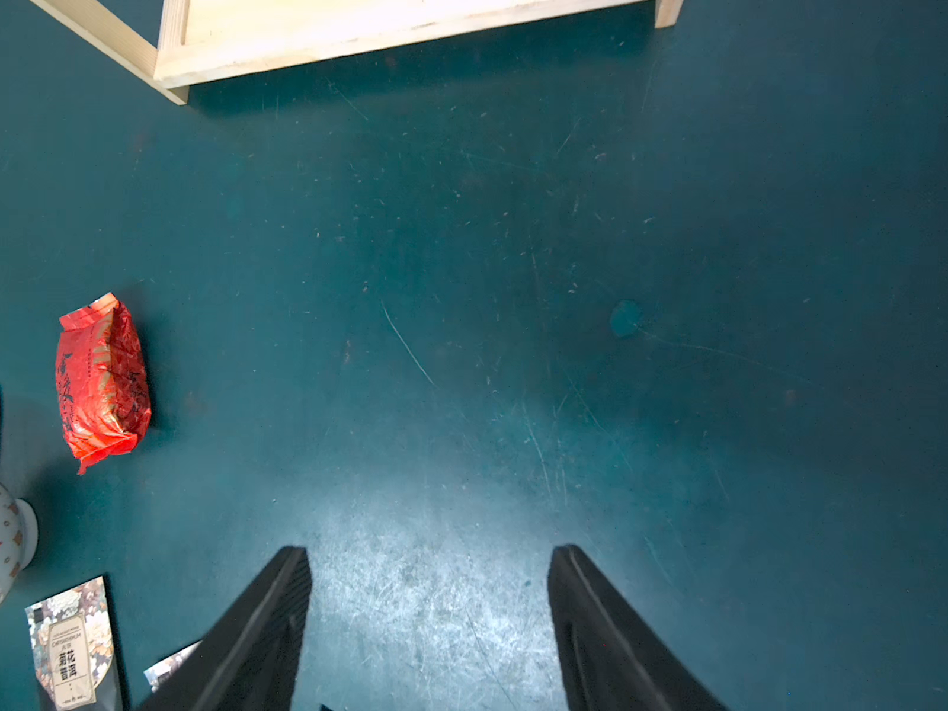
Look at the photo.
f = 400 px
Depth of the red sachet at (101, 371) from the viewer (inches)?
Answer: 9.6 in
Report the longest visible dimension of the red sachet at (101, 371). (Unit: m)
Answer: 0.092 m
